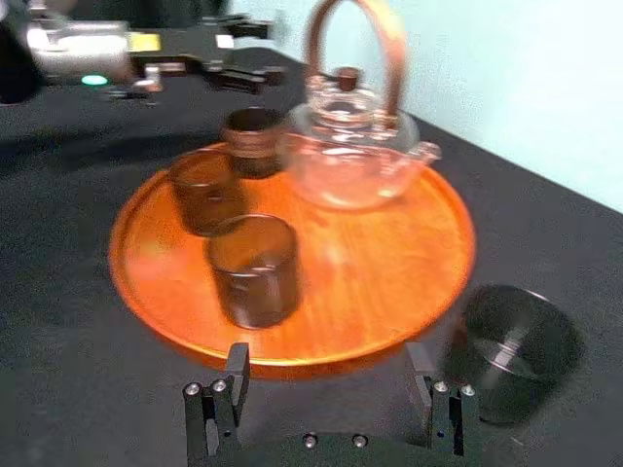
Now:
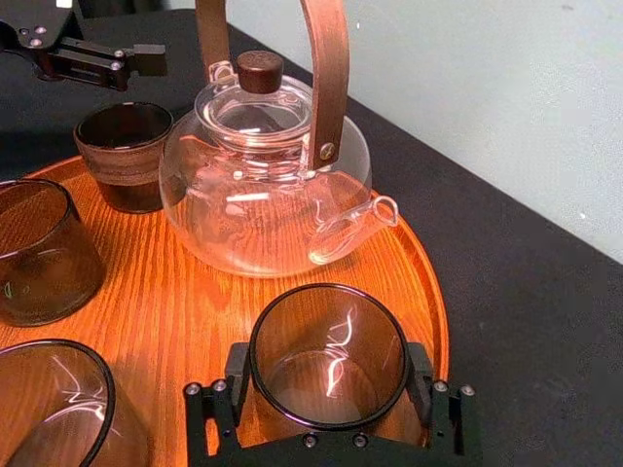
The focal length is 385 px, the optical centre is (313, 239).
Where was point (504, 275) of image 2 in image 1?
[508, 209]
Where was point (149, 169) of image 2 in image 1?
[270, 147]
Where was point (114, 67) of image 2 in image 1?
[259, 80]
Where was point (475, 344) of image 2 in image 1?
[488, 244]
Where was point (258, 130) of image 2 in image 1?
[345, 113]
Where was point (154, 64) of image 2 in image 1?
[275, 79]
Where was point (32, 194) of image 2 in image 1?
[206, 158]
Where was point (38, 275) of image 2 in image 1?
[221, 199]
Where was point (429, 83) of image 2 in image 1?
[451, 88]
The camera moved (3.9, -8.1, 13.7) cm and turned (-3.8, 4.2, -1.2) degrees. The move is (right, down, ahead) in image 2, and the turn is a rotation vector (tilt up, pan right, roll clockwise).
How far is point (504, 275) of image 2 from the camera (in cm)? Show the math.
In image 1: (508, 209)
Lens distortion: small
Without the rotation = (508, 209) rotated by (3.8, -4.2, 1.2) degrees = (476, 188)
Shift in y = 188 - 275 = -87 px
Pixels from centre = 188 - 239 = -51 px
Depth = (focal length * move down - pixels from centre * move ahead) / shift = (385 * (-8.1) - (-51) * 13.7) / (-87) = (-3118.5 - (-698.7)) / (-87) = -2419.8 / (-87) = 27.8 cm
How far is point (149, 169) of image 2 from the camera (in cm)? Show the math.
In image 1: (270, 147)
Lens distortion: small
Without the rotation = (270, 147) rotated by (3.8, -4.2, 1.2) degrees = (242, 117)
Shift in x = 242 - 149 = 93 px
Pixels from centre = 242 - 313 = -71 px
Depth = (focal length * move right - pixels from centre * move ahead) / shift = (385 * 3.9 - (-71) * 13.7) / 93 = (1501.5 - (-972.7)) / 93 = 2474.2 / 93 = 26.6 cm
